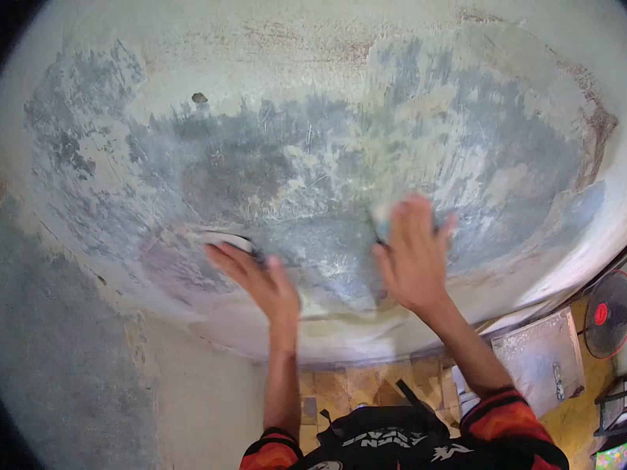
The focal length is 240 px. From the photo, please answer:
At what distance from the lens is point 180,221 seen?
294 mm

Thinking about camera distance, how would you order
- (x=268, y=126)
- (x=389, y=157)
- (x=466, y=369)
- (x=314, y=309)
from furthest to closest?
(x=314, y=309) → (x=466, y=369) → (x=389, y=157) → (x=268, y=126)

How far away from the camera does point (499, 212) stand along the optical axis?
277mm

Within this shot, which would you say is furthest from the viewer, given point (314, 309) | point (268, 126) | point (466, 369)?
point (314, 309)

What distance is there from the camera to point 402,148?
20.8cm

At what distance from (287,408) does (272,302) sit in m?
0.207

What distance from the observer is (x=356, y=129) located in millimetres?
195

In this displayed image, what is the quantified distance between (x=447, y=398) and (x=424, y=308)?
1458mm

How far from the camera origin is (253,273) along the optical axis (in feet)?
1.130

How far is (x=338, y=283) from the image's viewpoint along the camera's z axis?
44.3 cm

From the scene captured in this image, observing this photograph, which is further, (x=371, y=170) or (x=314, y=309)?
(x=314, y=309)

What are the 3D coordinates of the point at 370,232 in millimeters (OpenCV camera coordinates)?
(76, -3, 316)

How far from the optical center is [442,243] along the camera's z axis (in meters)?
0.297

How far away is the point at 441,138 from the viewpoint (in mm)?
194

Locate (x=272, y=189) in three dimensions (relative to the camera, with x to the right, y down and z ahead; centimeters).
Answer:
(-4.5, -4.8, 25.4)

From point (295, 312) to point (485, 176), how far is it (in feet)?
1.068

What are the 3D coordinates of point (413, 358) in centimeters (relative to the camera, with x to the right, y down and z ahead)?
(62.5, 79.5, 129.7)

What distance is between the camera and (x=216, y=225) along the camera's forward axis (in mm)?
303

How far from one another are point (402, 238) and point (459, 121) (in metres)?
0.159

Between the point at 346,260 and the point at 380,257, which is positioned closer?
the point at 380,257

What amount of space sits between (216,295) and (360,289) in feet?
1.024

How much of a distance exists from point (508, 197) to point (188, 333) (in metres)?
1.037

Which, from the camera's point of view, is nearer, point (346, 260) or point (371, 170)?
point (371, 170)
